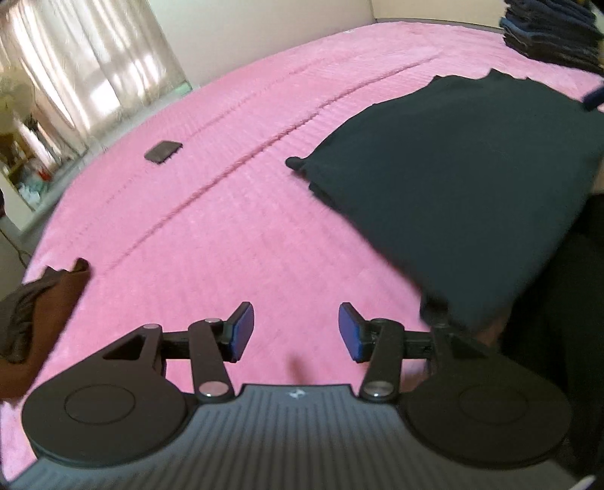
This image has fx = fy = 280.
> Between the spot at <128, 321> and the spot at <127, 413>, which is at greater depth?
spot at <128, 321>
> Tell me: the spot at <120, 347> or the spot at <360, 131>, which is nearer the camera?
spot at <120, 347>
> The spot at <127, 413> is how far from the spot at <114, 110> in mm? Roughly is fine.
2141
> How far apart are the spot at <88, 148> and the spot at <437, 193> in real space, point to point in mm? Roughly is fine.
2212
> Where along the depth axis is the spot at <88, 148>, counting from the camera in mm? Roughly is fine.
1543
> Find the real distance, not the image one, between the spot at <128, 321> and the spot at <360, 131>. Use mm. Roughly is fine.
385
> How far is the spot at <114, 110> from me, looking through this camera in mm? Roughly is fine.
1491
